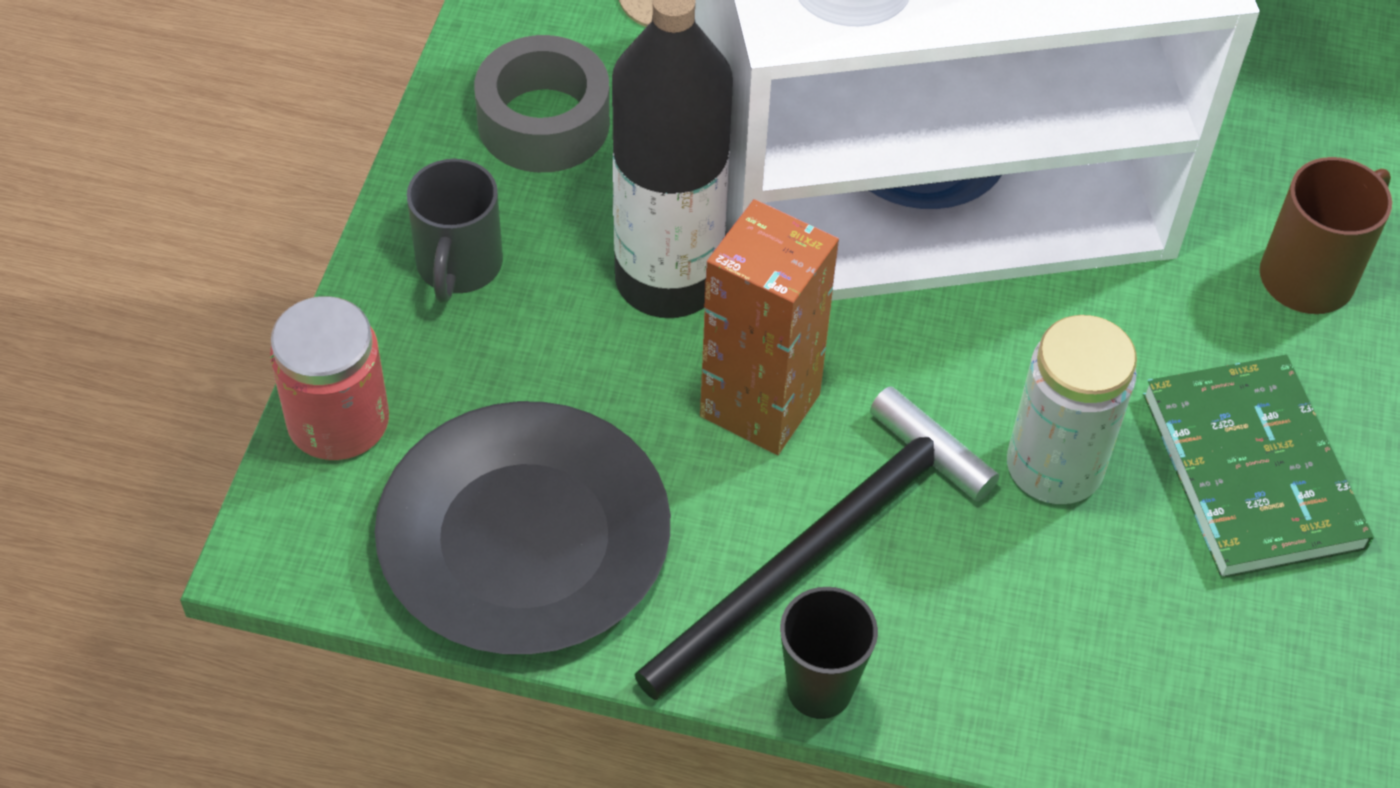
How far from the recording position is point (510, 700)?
7.948 ft

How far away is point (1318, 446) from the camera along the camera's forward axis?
1.64 m

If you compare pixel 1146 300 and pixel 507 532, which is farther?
pixel 1146 300

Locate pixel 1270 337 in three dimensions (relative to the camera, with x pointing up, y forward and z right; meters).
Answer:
(0.045, 1.720, 0.459)

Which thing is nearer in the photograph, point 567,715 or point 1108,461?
point 1108,461

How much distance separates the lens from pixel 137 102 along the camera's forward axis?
2.92 m

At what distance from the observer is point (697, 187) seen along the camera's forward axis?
1.59 metres

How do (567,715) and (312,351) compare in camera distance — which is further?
(567,715)

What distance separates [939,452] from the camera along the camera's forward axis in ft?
5.32

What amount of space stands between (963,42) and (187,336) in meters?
1.47

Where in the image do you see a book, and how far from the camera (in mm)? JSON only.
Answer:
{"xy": [1256, 466], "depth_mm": 1626}

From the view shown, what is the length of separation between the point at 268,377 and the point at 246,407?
0.05 metres

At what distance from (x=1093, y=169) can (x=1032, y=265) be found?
0.12 meters

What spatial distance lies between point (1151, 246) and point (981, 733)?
1.525 feet

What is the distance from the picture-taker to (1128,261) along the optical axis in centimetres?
175.7

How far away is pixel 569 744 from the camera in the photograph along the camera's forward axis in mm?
2393

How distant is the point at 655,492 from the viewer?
160.1 cm

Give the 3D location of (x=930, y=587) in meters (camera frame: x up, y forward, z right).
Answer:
(-0.143, 1.582, 0.171)

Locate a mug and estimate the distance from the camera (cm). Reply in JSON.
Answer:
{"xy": [1319, 253], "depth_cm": 167.5}
